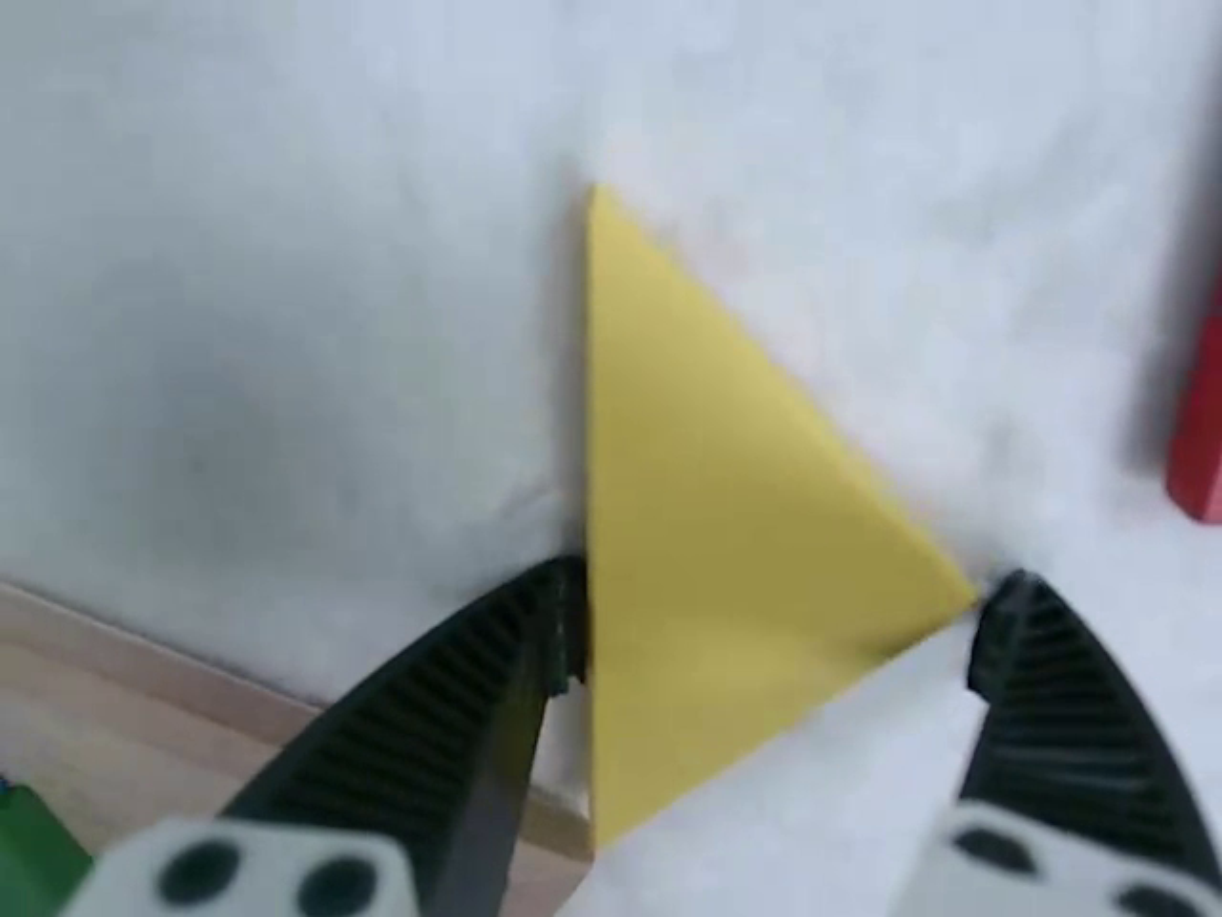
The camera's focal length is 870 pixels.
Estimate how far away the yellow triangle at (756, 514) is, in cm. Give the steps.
Physical span ~ 3.9 cm
Endpoints: (590, 517), (901, 513)
Span in the image = sqrt((901 - 590)**2 + (517 - 513)**2) = 311 px
Distance = focal length * physical span / span in the image = 870 * 3.9 / 311 = 10.9 cm
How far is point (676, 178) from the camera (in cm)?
9.5
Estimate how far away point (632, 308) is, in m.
0.098
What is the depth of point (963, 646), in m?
0.120
